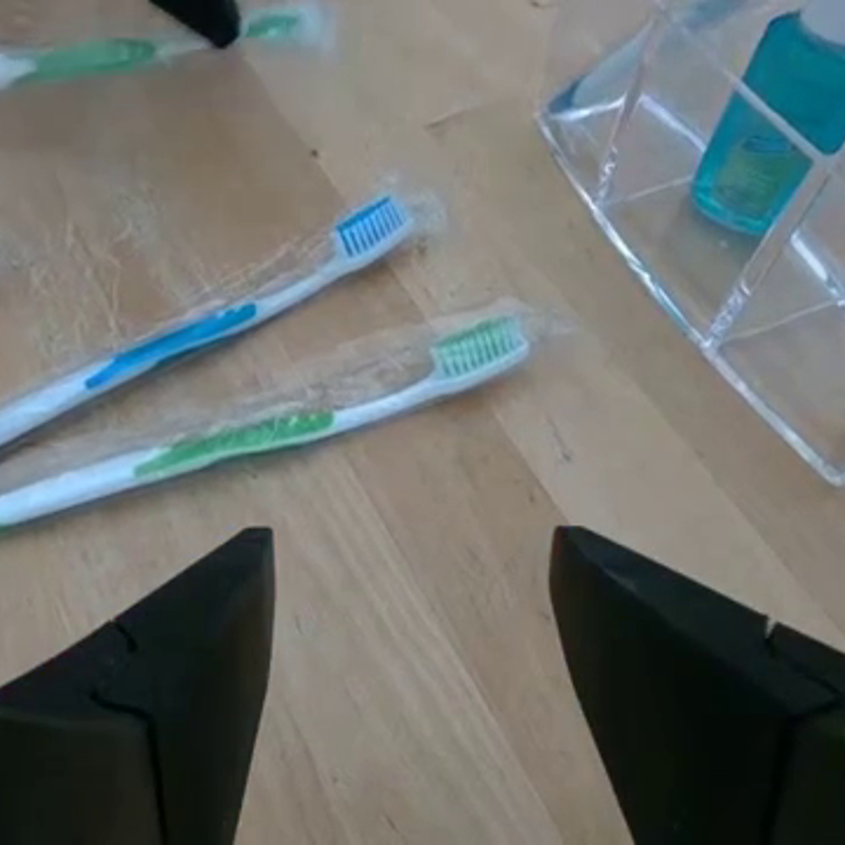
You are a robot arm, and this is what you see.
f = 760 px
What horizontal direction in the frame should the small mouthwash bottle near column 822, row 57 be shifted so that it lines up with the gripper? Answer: Left.
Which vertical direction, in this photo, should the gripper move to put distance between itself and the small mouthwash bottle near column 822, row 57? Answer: Down.
